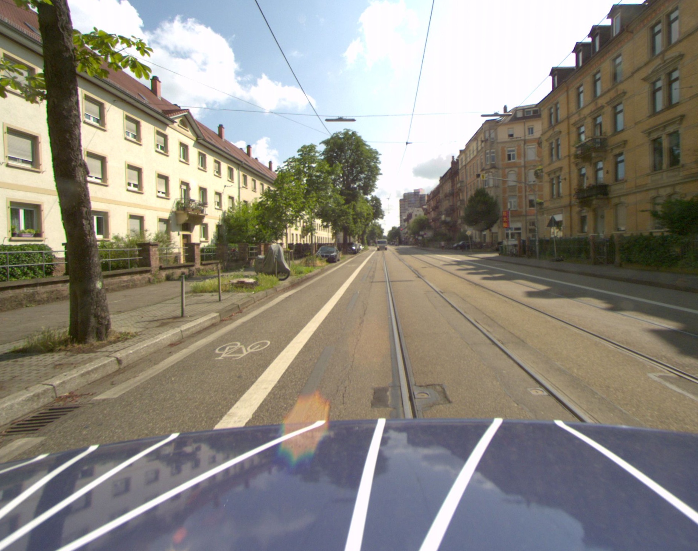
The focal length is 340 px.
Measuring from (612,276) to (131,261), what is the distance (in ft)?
59.0

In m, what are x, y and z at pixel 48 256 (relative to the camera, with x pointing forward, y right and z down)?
(10.27, -8.13, -0.58)

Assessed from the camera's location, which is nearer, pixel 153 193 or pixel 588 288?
pixel 588 288

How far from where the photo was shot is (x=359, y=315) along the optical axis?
26.4ft

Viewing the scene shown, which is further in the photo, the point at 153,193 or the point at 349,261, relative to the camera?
the point at 349,261

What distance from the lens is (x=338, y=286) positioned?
13860mm

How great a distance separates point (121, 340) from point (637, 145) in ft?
94.4

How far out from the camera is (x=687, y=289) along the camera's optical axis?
8962 mm

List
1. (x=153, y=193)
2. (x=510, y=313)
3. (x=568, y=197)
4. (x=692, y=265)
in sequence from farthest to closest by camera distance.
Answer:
1. (x=568, y=197)
2. (x=153, y=193)
3. (x=692, y=265)
4. (x=510, y=313)

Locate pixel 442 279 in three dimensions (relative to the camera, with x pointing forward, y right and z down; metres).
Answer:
(14.31, 4.01, 0.15)

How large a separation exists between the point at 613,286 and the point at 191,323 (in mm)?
12590

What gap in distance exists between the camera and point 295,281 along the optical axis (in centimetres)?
1546

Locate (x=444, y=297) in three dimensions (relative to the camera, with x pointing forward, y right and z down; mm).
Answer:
(10001, 2863, 624)

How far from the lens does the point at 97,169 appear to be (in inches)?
756

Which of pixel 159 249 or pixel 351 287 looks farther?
pixel 159 249

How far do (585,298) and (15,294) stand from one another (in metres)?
14.2

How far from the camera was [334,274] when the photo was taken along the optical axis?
19.2m

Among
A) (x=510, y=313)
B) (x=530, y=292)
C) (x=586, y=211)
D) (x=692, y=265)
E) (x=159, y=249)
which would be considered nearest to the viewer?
(x=510, y=313)

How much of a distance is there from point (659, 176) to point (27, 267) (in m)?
29.4

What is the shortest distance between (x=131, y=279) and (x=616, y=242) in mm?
20321

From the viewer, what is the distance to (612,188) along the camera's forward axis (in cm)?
2343

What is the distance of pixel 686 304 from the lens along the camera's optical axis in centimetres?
766

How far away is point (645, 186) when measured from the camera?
20055mm
